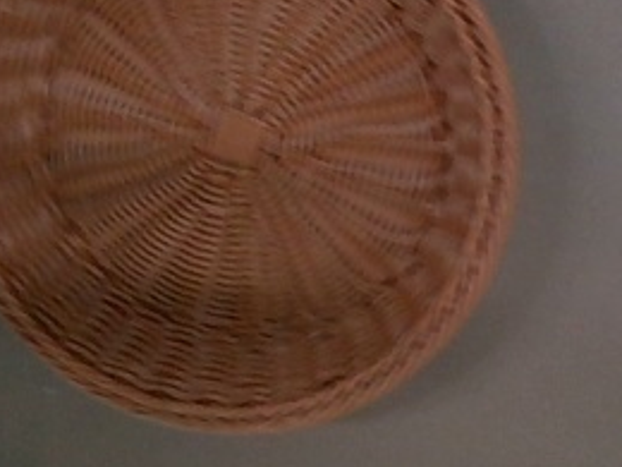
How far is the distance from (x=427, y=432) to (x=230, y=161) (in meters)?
0.19

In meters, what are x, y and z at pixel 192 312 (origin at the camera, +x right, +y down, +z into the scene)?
(-0.063, 0.043, 0.537)

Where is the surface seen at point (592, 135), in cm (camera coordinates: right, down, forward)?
(15.3, -5.3, 48.8)

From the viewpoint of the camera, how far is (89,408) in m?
0.58

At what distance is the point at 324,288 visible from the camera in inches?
20.45

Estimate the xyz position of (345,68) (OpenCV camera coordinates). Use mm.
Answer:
(19, -87, 490)

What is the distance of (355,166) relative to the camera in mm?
501

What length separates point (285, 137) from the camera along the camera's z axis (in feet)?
1.66

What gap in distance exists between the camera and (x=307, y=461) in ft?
1.83

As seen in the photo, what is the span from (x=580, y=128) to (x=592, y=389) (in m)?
0.15

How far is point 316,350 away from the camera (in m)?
0.51

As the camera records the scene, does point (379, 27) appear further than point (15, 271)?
No

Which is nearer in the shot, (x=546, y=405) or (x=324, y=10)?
(x=324, y=10)

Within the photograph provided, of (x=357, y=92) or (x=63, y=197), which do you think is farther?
(x=63, y=197)

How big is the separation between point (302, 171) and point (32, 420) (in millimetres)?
223

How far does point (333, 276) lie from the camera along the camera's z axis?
0.52m

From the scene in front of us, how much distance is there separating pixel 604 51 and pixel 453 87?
0.289ft

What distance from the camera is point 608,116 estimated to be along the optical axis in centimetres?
48.4

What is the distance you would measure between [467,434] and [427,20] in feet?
0.78

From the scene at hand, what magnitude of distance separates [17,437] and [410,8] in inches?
13.42

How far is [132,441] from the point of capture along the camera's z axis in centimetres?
57.6
